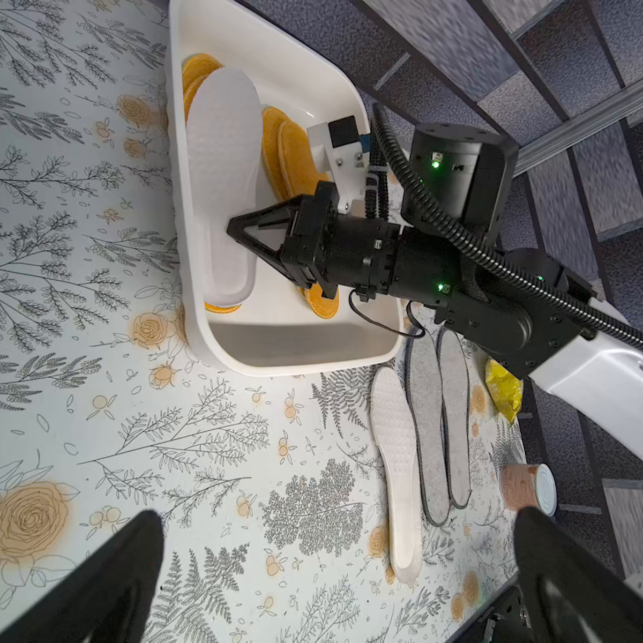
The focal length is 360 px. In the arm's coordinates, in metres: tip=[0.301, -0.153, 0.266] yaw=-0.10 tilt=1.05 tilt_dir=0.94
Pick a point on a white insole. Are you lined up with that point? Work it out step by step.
White insole: at (222, 166)
Where the gripper would land if it went straight down: (116, 492)
Error right in the image ≈ 0.029 m
Error up in the image ≈ 0.269 m
Image right, in the arm's axes = (cos(yaw), sin(yaw)) = (cos(-0.10), sin(-0.10)) = (0.995, -0.100)
Image up, in the arm's axes = (-sin(yaw), cos(yaw)) = (0.100, 0.995)
Move = error right × image right + error up × image up = 0.029 × (0.995, -0.100) + 0.269 × (0.100, 0.995) = (0.056, 0.265) m
Target = tip + move = (0.301, -0.153) + (0.056, 0.265) = (0.357, 0.112) m
Length of the move = √(0.056² + 0.265²) = 0.271 m
Lined up (within 0.02 m)? 0.271 ≥ 0.02, so no
